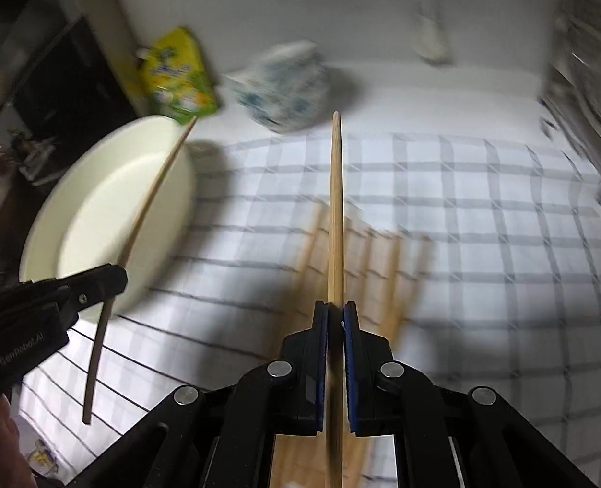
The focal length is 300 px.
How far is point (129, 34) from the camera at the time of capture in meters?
0.357

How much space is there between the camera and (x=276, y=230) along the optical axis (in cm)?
27.9

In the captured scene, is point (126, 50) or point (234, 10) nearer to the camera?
point (234, 10)

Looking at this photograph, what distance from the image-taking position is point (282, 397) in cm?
7.0

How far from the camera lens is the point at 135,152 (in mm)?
396

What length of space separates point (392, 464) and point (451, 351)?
0.296ft

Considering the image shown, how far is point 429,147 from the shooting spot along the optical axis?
0.846ft

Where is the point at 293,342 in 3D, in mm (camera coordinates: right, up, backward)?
(-3, -32, -93)

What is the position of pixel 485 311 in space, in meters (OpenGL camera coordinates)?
(0.137, -0.051, -0.185)

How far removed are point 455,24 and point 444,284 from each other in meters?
0.352

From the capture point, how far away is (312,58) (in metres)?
0.291

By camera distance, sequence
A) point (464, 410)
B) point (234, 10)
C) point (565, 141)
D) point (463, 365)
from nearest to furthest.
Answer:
point (464, 410), point (463, 365), point (565, 141), point (234, 10)

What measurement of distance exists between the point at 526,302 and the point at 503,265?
0.038 m

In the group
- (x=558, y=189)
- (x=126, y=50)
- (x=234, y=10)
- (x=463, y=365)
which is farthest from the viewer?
(x=126, y=50)

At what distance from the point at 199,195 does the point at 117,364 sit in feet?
0.704

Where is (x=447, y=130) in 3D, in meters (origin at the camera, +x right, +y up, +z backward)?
(0.175, 0.139, -0.307)

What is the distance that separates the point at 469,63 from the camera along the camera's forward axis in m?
0.315

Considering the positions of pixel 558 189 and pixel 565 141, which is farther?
pixel 565 141

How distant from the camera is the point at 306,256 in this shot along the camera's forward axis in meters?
0.253

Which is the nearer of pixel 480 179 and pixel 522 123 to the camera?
pixel 480 179

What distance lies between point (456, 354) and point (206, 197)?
0.301 metres

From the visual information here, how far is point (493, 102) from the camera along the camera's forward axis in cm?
31.9

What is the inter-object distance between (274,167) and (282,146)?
0.026m
